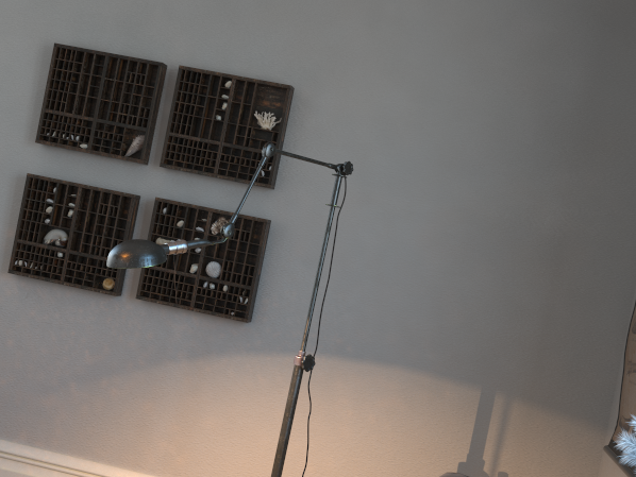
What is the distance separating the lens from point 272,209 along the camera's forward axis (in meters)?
3.79

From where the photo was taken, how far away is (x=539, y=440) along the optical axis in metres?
3.54

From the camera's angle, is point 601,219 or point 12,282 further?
point 12,282

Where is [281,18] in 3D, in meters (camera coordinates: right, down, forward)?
(-0.15, -0.89, 3.85)

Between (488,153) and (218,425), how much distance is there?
1515 mm

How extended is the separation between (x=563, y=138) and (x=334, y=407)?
1375 mm

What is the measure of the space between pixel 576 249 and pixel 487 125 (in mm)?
592

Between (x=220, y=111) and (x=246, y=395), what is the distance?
3.75ft

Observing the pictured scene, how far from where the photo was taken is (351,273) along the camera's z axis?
3.72 m

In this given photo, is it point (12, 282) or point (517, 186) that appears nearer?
point (517, 186)

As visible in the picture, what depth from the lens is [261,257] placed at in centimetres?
372

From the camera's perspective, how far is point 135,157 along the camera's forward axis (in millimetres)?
3903

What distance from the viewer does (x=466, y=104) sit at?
12.1ft

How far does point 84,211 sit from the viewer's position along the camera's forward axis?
12.8 feet

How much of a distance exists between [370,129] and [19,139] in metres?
1.47

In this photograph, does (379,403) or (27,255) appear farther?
(27,255)

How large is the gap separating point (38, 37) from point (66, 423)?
1.60 metres

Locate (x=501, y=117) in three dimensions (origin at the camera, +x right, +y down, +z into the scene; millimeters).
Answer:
(717, -474, 3664)

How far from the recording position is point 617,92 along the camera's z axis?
3.59 m

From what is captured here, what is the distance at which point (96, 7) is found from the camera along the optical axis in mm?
3994

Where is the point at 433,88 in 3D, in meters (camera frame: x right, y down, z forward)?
(0.46, -0.59, 3.72)
